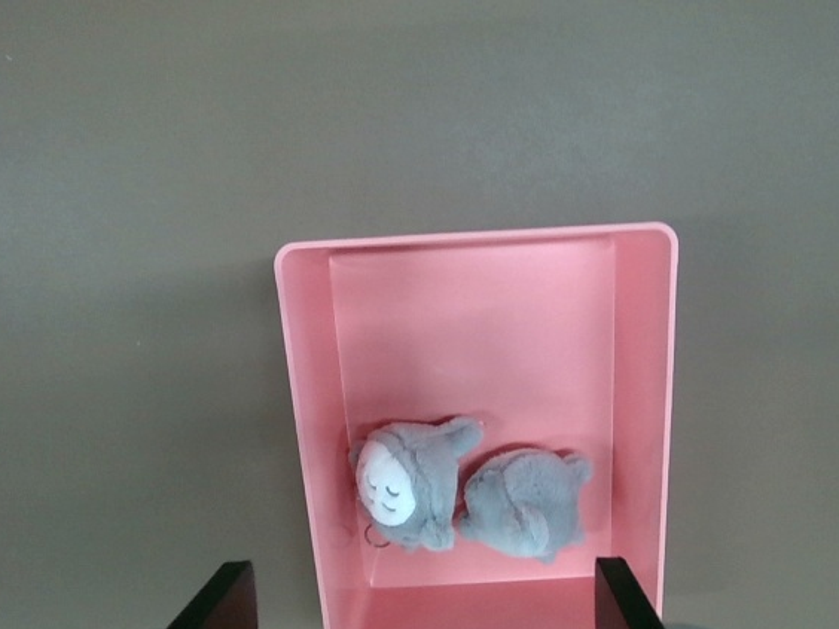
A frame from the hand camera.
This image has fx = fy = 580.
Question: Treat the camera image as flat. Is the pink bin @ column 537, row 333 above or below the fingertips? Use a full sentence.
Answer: The pink bin @ column 537, row 333 appears above the fingertips in the camera image.

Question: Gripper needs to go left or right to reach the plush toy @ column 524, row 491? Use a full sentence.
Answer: Aligning the TCP with the plush toy @ column 524, row 491 requires a shift to the right.

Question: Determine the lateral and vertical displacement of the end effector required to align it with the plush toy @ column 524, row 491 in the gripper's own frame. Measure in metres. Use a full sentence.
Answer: To line the gripper up with the plush toy @ column 524, row 491 in its own frame, it should move 0.057 m right and 0.064 m down.

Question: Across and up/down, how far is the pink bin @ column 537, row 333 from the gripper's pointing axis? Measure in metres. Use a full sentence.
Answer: To center the pink bin @ column 537, row 333 on the tool axis, the gripper moves 0.072 m right and 0.046 m up.

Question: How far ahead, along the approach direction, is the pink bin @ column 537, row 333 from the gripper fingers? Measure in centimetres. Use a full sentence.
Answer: In the pointing direction, the distance still to close between the jaws and the pink bin @ column 537, row 333 is 29.7 cm.

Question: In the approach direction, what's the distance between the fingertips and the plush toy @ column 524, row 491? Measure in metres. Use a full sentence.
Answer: Ignoring sideways offset, the plush toy @ column 524, row 491 is ahead of the fingertips along the tool axis by 0.245 m.

